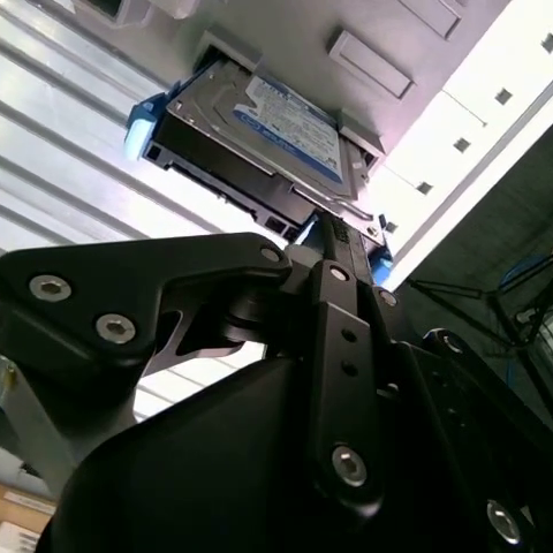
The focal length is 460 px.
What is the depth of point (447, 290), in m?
1.31
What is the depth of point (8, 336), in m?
0.07
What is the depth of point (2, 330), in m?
0.07
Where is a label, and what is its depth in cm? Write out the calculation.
Pixel: (281, 115)
Edges: (246, 93), (340, 154)
Apparent span = √((340 − 246)² + (154 − 93)²) = 112 px
Actual span ≈ 5.7 cm
Distance from the camera = focal length × actual span ÷ apparent span = 460 × 5.7 ÷ 112 = 23.4 cm
